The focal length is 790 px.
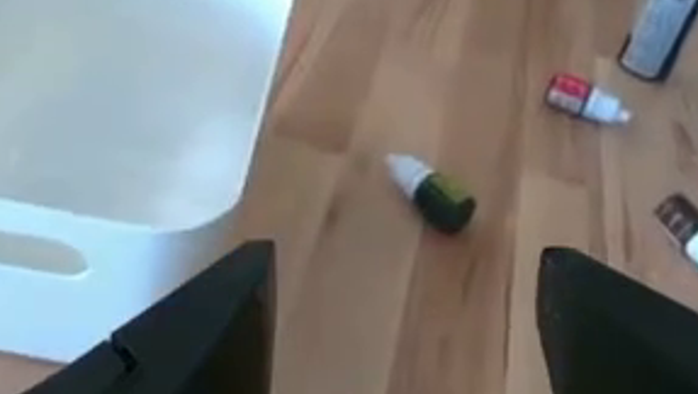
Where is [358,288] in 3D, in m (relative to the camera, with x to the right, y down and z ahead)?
(0.004, 0.037, 0.329)

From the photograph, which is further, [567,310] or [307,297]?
[307,297]

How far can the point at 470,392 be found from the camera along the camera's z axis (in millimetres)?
302

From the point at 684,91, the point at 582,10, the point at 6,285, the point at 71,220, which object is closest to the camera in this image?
the point at 71,220

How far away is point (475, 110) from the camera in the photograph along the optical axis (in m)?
0.44

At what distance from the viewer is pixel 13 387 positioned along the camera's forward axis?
26.6 centimetres

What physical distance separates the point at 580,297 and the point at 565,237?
0.962 feet

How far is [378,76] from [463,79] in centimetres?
5.3

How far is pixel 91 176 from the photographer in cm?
34.2

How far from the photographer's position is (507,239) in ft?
1.21

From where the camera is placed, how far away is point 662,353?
0.08 meters

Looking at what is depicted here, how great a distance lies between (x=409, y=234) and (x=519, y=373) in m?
0.08

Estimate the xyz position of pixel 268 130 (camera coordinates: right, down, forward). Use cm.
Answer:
(-4.0, -3.4, 39.4)

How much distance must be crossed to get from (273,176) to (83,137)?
0.289ft

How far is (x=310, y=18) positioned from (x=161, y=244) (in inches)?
11.47

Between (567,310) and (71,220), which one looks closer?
(567,310)

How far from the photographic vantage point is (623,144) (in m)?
0.44

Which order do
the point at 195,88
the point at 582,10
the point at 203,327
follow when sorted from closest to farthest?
the point at 203,327
the point at 195,88
the point at 582,10

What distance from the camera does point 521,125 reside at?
17.28 inches

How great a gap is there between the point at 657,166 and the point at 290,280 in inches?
8.94

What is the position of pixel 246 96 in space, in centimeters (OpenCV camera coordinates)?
(-4.4, -4.4, 34.0)

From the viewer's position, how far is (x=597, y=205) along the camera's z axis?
0.40 m

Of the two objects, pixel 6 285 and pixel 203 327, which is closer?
pixel 203 327
